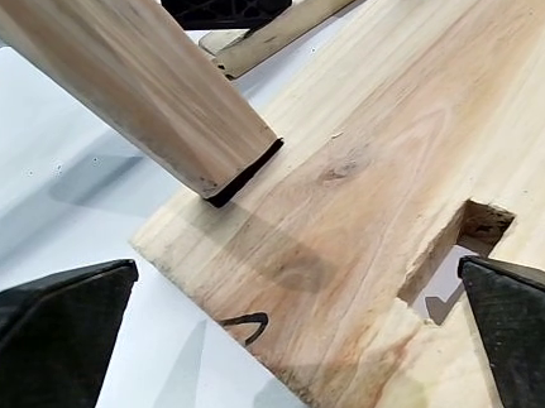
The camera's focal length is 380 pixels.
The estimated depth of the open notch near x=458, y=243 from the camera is 120 mm.
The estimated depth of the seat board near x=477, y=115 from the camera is 134 mm.
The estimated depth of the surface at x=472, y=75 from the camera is 148 mm.
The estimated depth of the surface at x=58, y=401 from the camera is 65 mm.
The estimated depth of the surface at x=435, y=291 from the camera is 112 mm.
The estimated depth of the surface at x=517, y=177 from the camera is 113 mm.
